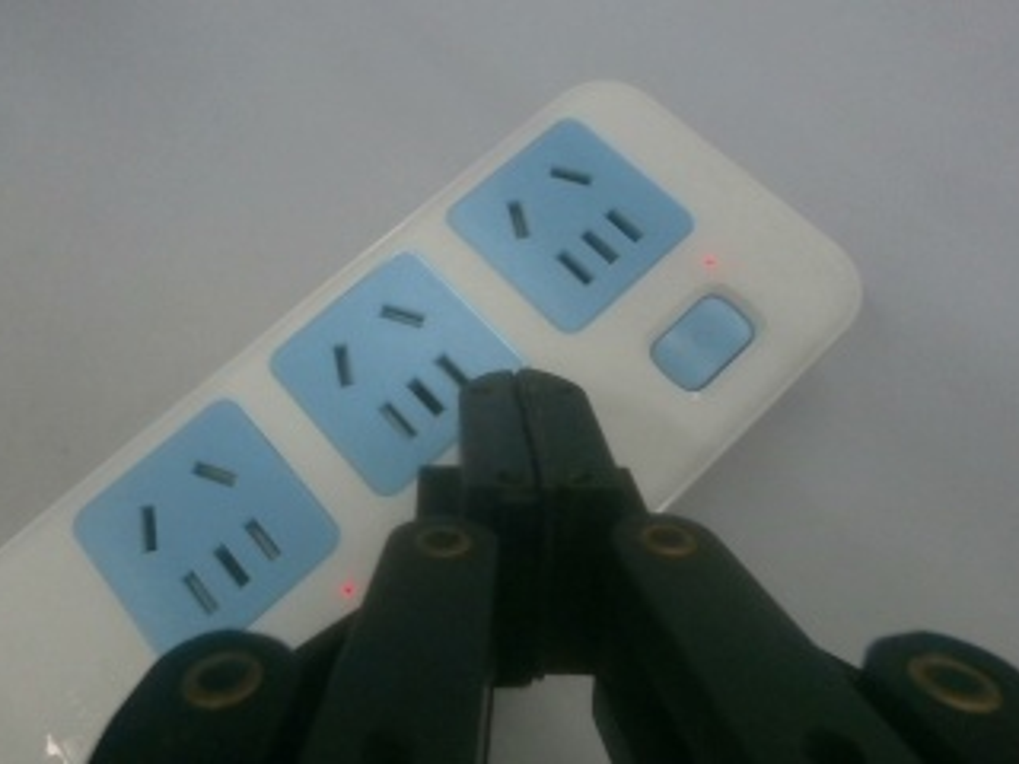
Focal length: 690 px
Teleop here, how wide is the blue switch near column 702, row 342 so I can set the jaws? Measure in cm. 1.1
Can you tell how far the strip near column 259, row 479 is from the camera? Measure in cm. 11.5
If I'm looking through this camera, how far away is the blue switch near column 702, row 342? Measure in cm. 12.0
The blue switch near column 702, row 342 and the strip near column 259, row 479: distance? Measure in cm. 7.9
